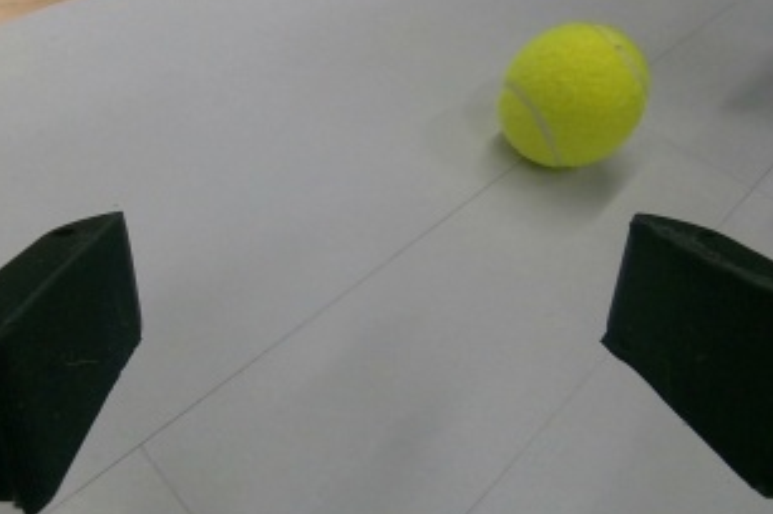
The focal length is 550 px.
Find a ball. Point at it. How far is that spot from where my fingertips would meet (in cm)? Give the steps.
Where the fingertips would meet: pixel (364, 263), depth: about 10.8 cm
Ball: pixel (572, 94), depth: about 23.7 cm
Ahead = object depth - fingertip depth = 23.7 - 10.8 = 12.9 cm
Right of the fingertips: about 9.7 cm
Down from the fingertips: about -8.0 cm
Straight-line distance = sqrt(ahead^2 + right^2 + down^2) = sqrt(12.9^2 + 9.7^2 + (-8.0)^2) = 18.0 cm
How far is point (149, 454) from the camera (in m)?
0.184
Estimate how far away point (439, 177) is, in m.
0.275
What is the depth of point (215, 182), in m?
0.264
